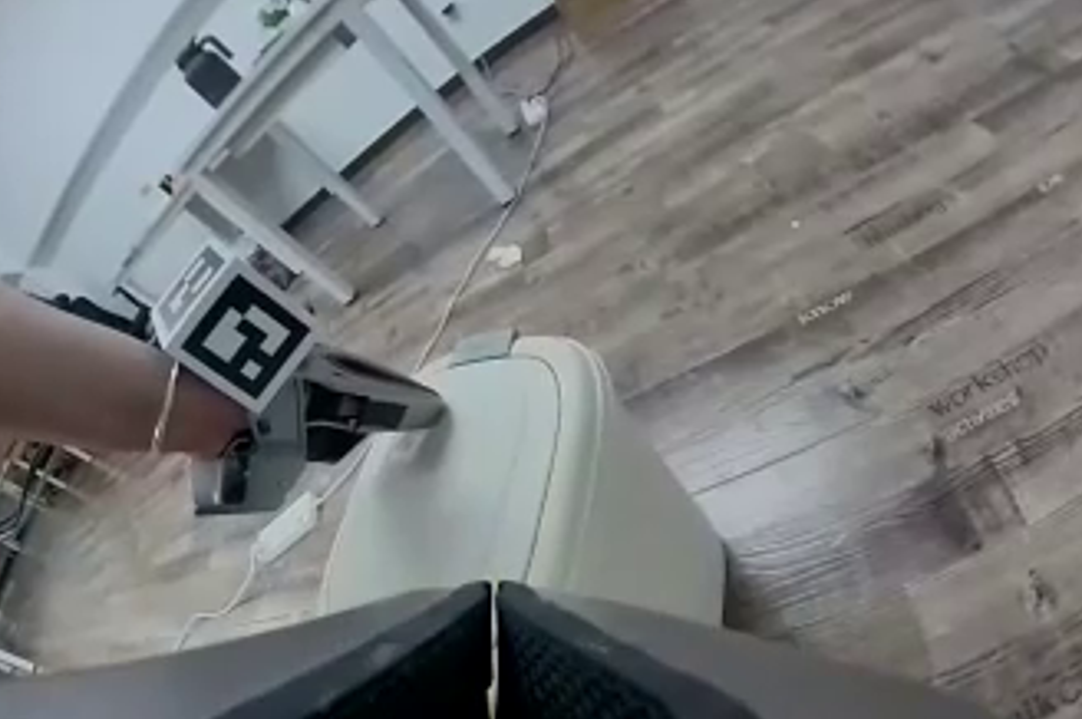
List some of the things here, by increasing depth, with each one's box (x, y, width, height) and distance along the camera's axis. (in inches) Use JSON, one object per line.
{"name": "white plastic bin", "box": [317, 336, 409, 287], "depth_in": 12.2}
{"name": "white power strip", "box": [251, 491, 69, 76], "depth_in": 45.9}
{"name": "black object", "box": [178, 36, 63, 73], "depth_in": 50.5}

